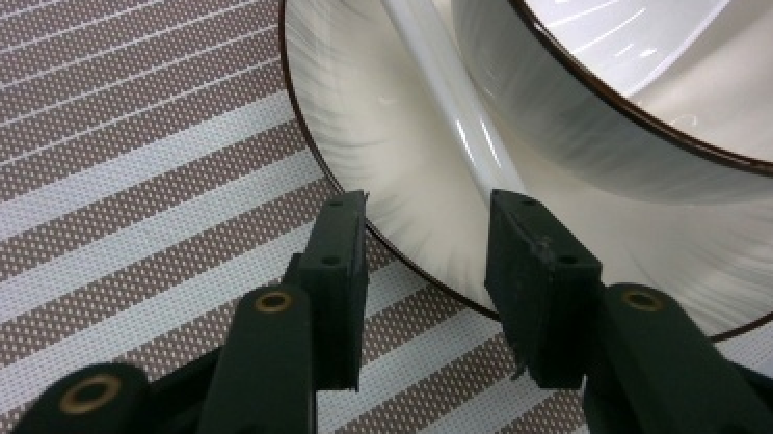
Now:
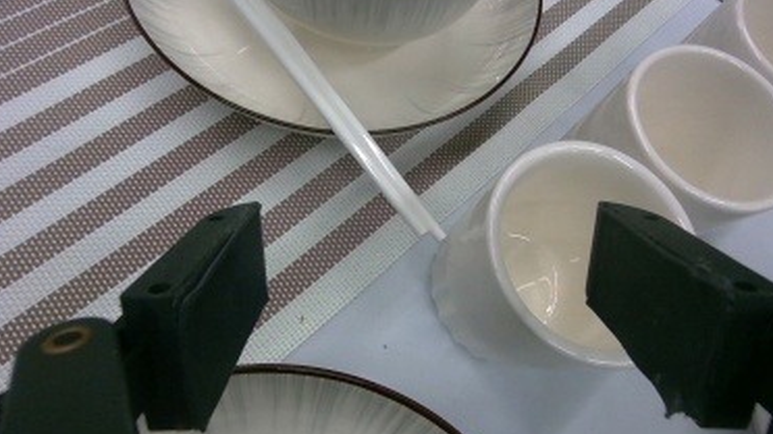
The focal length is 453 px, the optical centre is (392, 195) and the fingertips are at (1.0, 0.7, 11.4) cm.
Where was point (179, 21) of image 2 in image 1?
[342, 89]
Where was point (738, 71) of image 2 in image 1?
out of view
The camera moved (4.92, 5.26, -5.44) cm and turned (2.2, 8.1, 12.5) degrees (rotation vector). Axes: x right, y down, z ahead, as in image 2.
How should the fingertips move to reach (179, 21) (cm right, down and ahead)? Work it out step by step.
Same point in image 1: (342, 89)
Lens distortion: small
Corrected for the turn = (342, 89) rotated by (-2.2, -8.1, -12.5) degrees = (256, 125)
Parallax in y = 125 - 21 = 104 px
Pixels from centre = 125 - 195 = -70 px
Depth = (focal length * move down - pixels from centre * move ahead) / parallax = (453 * 5.26 - (-70) * (-5.44)) / 104 = (2382.78 - 380.8) / 104 = 2001.98 / 104 = 19.2 cm
Right of the camera = (x - centre x) * depth / focal length = (179 - 392) * 19.2 / 453 = -9.0 cm
Down from the camera = (y - centre y) * depth / focal length = (21 - 195) * 19.2 / 453 = -7.4 cm
Offset = (right, down, depth) - fingertips = (-9.0, -7.4, 19.2) - (1.0, 0.7, 11.4) = (-10.0, -8.1, 7.8) cm
Between the fingers? no
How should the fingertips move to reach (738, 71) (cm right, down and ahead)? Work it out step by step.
Same point in image 1: out of view, so can't triangulate
Depth by eye ~ 15.9 cm
Right of the camera ~ 12.3 cm
Down from the camera ~ -4.4 cm
Offset = (right, down, depth) - fingertips = (12.3, -4.4, 15.9) - (1.0, 0.7, 11.4) = (11.3, -5.1, 4.5) cm
Between the fingers? no
